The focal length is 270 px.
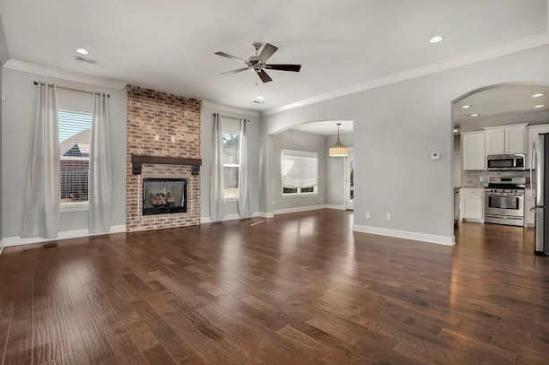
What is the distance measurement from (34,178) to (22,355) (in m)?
4.02

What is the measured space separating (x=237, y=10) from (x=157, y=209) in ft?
15.1

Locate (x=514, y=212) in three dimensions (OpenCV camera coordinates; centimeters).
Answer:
(602, 74, 688)

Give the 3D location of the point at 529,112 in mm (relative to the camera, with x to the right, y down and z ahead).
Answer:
(6509, -1787, 6992)

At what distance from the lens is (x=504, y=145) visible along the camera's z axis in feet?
23.4

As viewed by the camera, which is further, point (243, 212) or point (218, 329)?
point (243, 212)

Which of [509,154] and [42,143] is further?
[509,154]

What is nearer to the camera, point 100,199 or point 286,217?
point 100,199

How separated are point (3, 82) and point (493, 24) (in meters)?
7.30

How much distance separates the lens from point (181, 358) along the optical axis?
1692mm

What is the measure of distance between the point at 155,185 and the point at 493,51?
6.64 m

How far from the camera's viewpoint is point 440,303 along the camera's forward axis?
97.0 inches

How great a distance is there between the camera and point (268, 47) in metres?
3.40

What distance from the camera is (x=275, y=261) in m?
3.71

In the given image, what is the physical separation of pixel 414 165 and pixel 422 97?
1212mm

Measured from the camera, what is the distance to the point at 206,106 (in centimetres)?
703

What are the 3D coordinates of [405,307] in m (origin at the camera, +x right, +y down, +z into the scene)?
(1.14, 1.09, 2.39)

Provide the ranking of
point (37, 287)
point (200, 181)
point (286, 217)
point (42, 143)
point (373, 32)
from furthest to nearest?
point (286, 217), point (200, 181), point (42, 143), point (373, 32), point (37, 287)

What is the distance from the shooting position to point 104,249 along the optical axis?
4.30 metres

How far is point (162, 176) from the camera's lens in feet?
20.5

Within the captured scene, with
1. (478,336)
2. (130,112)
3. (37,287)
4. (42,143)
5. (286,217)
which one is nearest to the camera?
(478,336)

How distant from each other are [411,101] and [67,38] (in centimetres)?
552

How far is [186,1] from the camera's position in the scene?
9.71 ft
